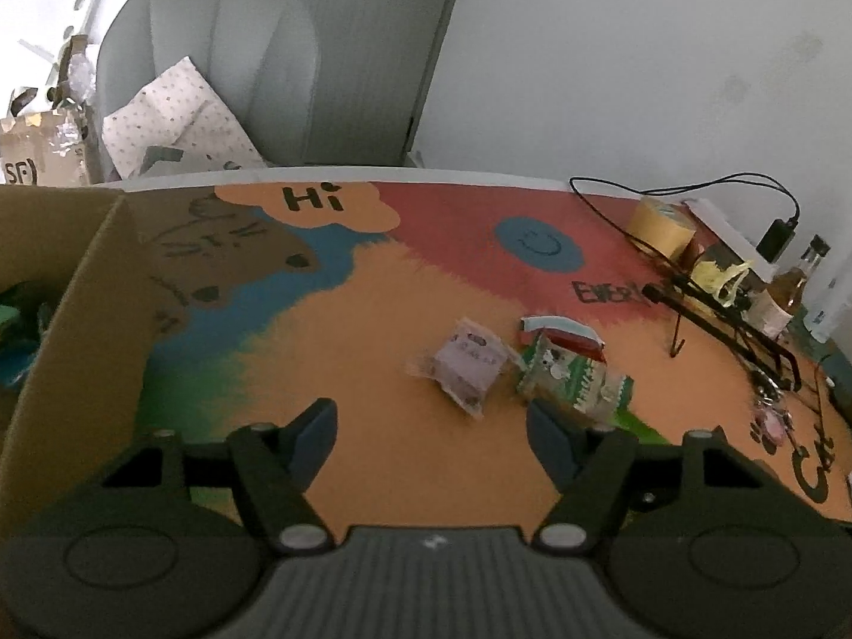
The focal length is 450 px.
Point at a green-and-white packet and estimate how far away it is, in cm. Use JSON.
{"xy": [569, 376], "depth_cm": 27.1}
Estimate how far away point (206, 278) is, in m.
0.28
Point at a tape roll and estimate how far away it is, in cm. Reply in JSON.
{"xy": [662, 224], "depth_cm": 46.8}
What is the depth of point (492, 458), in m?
0.24
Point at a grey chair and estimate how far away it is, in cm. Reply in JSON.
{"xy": [211, 74], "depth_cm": 76.0}
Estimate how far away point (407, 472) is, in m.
0.22
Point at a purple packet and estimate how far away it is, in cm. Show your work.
Pixel: (467, 364)
Endpoints: (443, 344), (493, 383)
Apparent span = sqrt((493 - 443)^2 + (383 - 344)^2) = 63 px
Physical span: about 3.7 cm
Distance = focal length * physical span / apparent span = 450 * 3.7 / 63 = 26.4 cm
